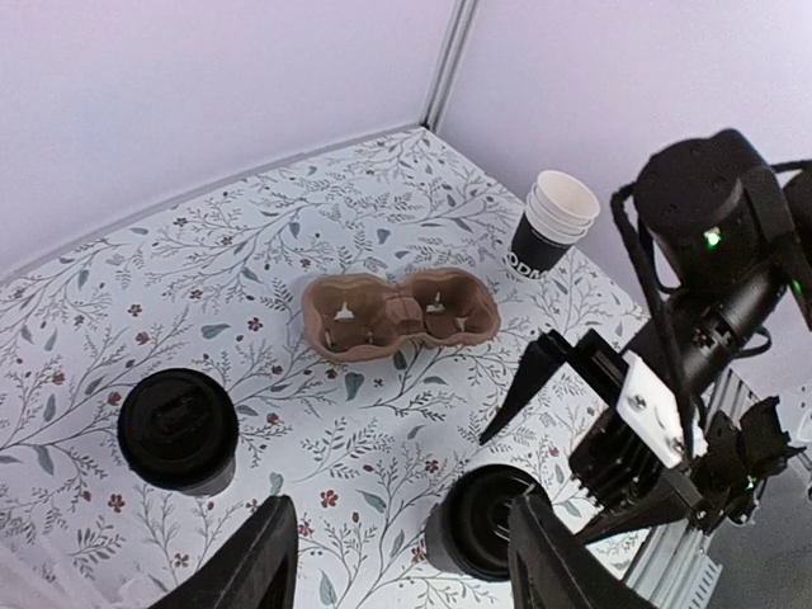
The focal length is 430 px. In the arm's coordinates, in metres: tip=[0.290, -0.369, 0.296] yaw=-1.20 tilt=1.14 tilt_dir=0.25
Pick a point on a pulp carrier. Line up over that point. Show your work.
Pulp carrier: at (400, 316)
Going straight down, the gripper lands at: (319, 569)
Offset right in the image: about 0.058 m
Offset up in the image: about 0.248 m
Image right, in the arm's axes = (cos(yaw), sin(yaw)) = (cos(-1.20), sin(-1.20)) = (0.362, -0.932)
Image up, in the arm's axes = (-sin(yaw), cos(yaw)) = (0.932, 0.362)
Move = offset right * image right + offset up * image up = 0.058 * (0.362, -0.932) + 0.248 * (0.932, 0.362) = (0.252, 0.036) m
Goal = tip + move = (0.290, -0.369) + (0.252, 0.036) = (0.542, -0.333) m
Length of the move = sqrt(0.252^2 + 0.036^2) = 0.255 m
Lined up already (within 0.02 m)? 0.255 >= 0.02, so no
